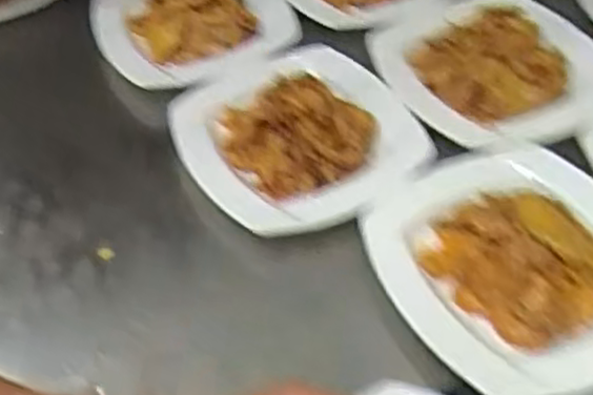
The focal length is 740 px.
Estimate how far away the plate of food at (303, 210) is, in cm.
66.9
